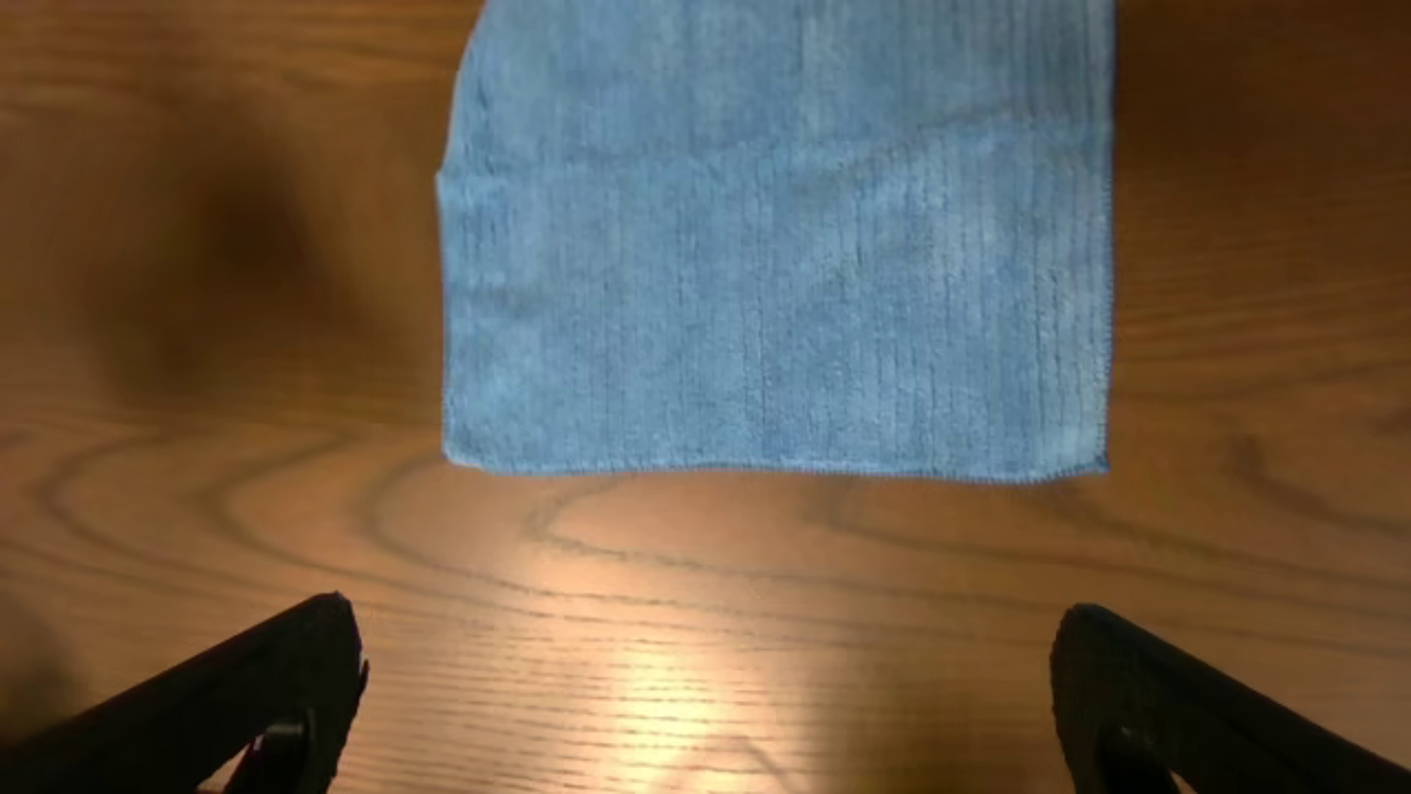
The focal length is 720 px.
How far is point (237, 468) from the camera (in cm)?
38.3
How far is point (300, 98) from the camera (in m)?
0.369
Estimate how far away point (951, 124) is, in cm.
30.7
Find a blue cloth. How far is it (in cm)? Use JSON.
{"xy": [777, 188], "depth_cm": 32.3}
